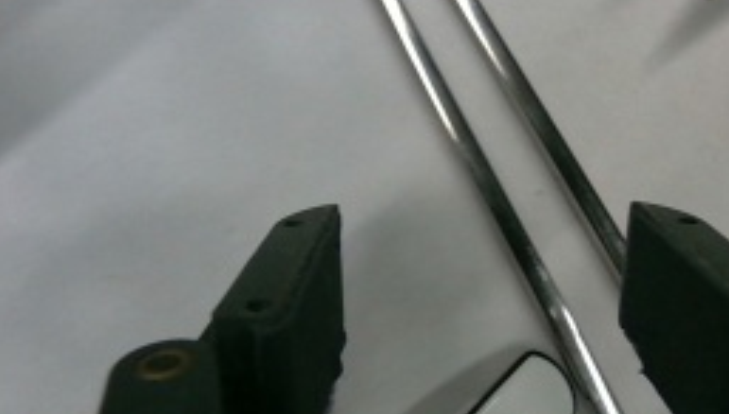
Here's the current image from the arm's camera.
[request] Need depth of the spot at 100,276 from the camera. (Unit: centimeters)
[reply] 12.5cm
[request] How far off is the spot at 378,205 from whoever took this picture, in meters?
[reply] 0.128m
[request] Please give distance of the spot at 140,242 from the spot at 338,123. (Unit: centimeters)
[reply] 4.5cm
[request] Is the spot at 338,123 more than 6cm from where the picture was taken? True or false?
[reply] true
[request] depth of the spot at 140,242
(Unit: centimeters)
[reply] 12.6cm
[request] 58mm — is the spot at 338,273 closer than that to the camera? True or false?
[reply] false
